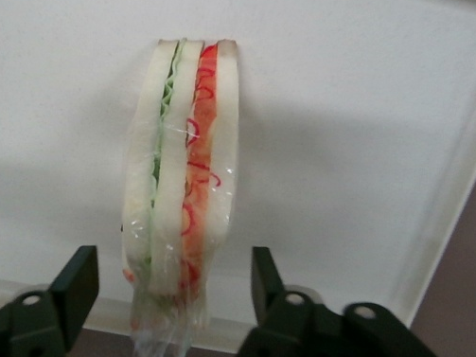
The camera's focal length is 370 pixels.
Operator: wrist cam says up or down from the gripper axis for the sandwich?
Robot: I'd say up.
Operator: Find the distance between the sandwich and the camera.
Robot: I'd say 0.158 meters.
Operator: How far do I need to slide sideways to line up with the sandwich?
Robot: Estimate: 0.003 meters to the right.
